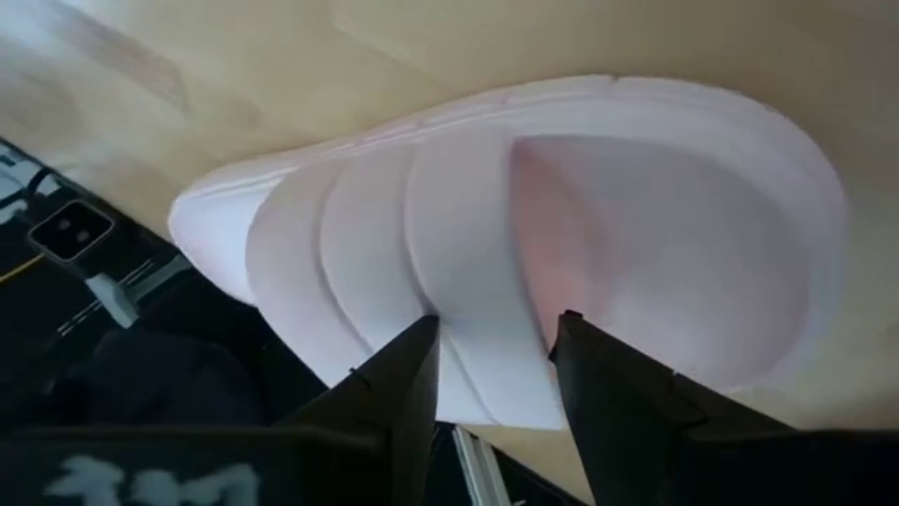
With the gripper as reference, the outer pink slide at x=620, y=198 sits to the right.
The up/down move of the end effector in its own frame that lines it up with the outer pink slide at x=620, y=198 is 31 millimeters up.
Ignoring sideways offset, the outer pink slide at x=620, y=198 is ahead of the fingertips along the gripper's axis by 7 millimeters.
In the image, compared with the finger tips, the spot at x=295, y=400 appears lower.
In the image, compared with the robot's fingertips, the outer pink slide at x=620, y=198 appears higher.
